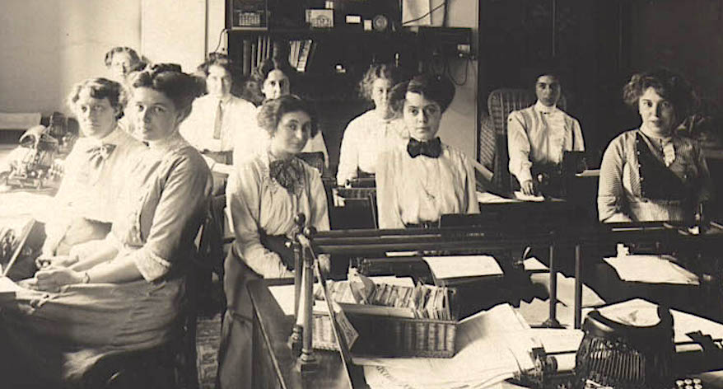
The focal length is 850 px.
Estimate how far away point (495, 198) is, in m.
3.834
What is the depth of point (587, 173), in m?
3.938
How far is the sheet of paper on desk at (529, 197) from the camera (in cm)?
404.3
